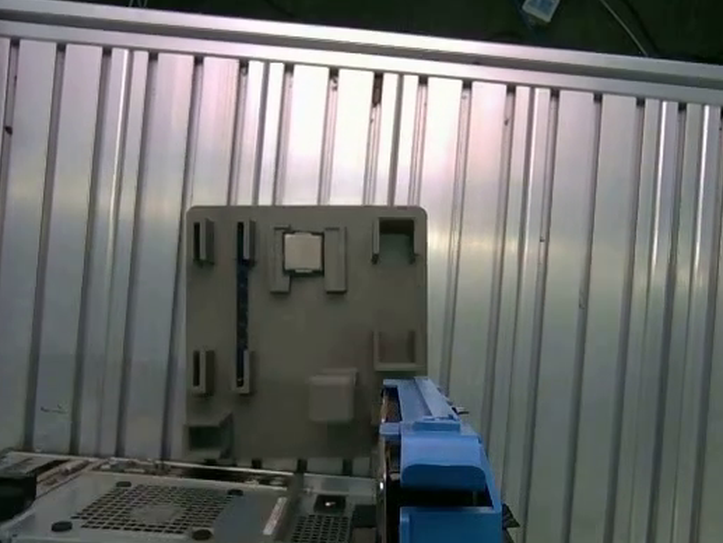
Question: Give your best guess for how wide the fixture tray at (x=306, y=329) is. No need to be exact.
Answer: I'd say 21cm.

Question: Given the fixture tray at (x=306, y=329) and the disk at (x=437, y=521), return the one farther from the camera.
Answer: The fixture tray is further.

